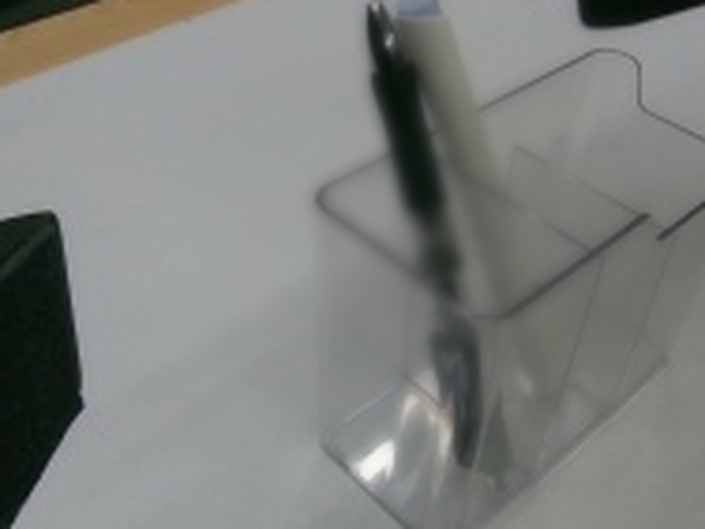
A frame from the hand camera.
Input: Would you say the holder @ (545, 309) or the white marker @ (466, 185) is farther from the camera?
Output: The white marker, it's more distant.
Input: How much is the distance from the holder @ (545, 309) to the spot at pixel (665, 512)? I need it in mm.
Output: It's about 112 mm.
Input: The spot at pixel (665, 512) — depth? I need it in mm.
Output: Its depth is about 253 mm.
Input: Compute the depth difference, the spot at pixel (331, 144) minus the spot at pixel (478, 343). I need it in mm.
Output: Something like 224 mm.
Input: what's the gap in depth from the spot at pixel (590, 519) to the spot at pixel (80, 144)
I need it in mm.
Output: The spot at pixel (80, 144) is farther by 145 mm.
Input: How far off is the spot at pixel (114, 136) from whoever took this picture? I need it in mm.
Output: About 401 mm.
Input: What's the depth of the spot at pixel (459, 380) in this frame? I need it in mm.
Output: Roughly 188 mm from the viewpoint.
